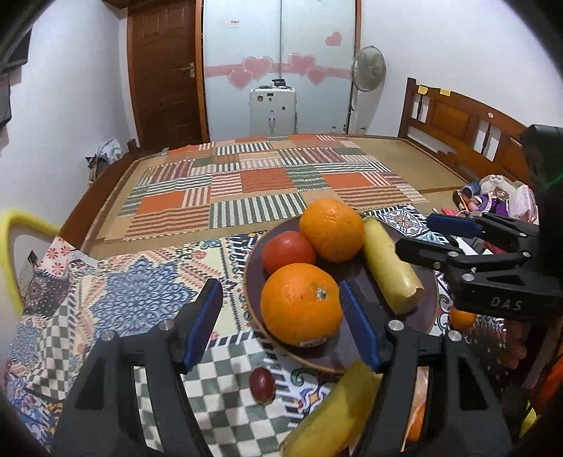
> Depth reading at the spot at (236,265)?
About 0.24 m.
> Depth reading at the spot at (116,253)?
About 0.48 m.
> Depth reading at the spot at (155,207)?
About 0.65 m.
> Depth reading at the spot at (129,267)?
About 0.22 m.
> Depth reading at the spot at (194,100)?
About 2.02 m.
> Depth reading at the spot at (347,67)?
About 1.66 m.
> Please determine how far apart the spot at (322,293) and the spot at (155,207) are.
About 0.70 m.
